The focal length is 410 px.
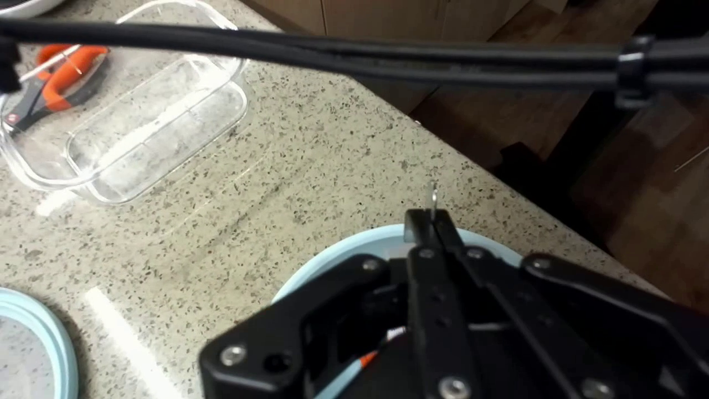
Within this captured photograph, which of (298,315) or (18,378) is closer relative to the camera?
(298,315)

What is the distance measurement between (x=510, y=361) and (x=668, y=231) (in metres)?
1.417

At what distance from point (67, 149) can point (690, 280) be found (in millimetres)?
1434

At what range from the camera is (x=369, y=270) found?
118 mm

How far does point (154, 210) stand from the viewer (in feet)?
1.106

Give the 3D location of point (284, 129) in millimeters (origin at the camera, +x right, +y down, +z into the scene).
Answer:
(-66, -64, 367)

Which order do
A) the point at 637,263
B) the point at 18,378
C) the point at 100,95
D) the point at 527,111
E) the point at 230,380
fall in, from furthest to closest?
1. the point at 527,111
2. the point at 637,263
3. the point at 100,95
4. the point at 18,378
5. the point at 230,380

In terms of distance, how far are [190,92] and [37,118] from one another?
14.1 cm

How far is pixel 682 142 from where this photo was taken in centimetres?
132.4

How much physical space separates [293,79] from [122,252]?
0.701 feet

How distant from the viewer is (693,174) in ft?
4.170

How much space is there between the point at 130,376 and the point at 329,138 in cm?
23.5

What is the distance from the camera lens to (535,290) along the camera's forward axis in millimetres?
102

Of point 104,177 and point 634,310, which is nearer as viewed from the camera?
point 634,310

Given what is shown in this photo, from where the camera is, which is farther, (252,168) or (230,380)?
(252,168)

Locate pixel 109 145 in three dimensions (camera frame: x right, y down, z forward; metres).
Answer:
(-0.223, -0.049, 0.367)

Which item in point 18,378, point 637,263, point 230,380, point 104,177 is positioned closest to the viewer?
point 230,380

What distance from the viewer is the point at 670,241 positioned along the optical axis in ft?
3.870

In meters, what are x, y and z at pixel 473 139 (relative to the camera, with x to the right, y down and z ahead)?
(0.390, -0.202, 1.360)

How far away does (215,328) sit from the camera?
0.966 ft

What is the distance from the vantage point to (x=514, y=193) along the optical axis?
1.088 ft

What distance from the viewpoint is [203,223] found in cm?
33.0
